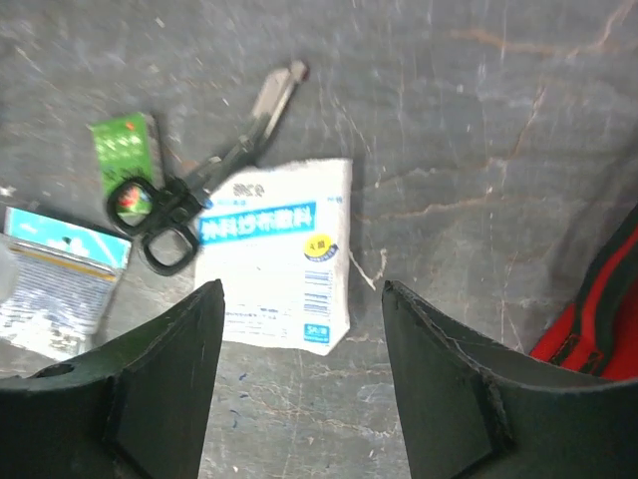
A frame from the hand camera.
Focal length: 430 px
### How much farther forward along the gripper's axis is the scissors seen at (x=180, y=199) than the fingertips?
The scissors seen at (x=180, y=199): 3.7 in.

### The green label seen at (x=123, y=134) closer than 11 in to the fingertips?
yes

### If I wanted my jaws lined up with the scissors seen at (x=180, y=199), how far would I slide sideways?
About 2.8 in left.

